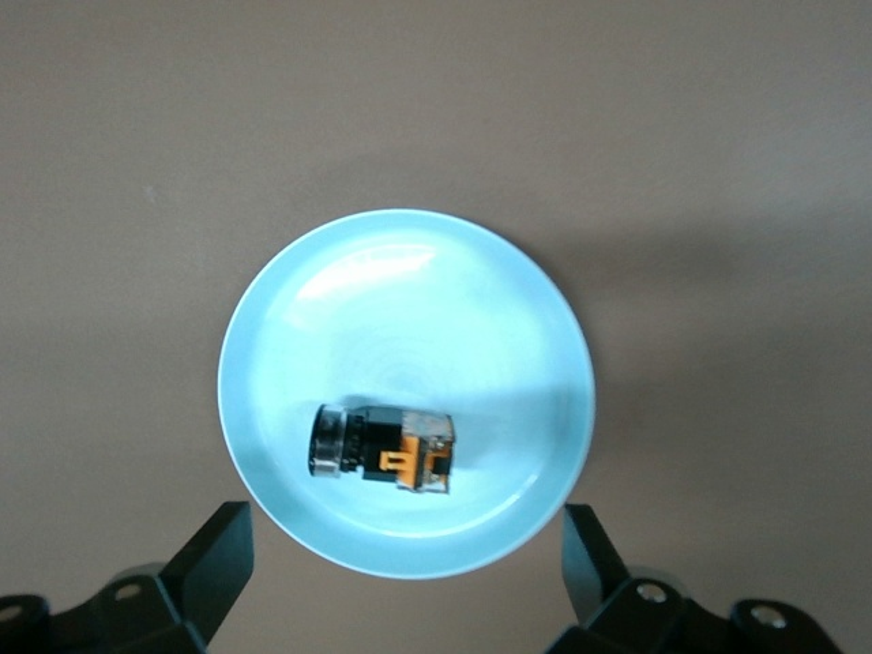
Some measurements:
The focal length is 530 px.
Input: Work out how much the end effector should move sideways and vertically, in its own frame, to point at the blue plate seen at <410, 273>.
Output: left: 0.004 m, then up: 0.083 m
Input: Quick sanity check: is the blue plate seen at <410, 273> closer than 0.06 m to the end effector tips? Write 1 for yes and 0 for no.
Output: 0
